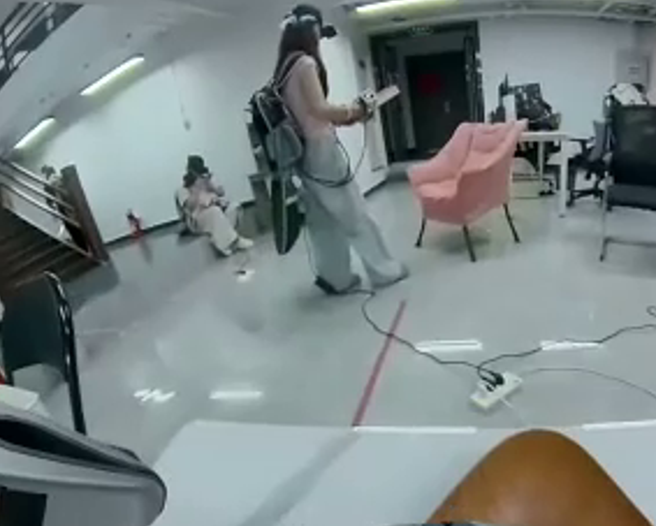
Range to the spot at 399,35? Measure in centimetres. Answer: Roughly 541.4 centimetres.
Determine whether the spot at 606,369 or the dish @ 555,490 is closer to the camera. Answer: That would be the dish @ 555,490.
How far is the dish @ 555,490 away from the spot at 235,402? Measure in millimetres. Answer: Around 1372 millimetres, point to point.
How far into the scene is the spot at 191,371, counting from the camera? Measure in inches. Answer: Its depth is about 70.9 inches.
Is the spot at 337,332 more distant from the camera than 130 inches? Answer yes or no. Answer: No
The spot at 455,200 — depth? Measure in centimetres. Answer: 209.0 centimetres or so.
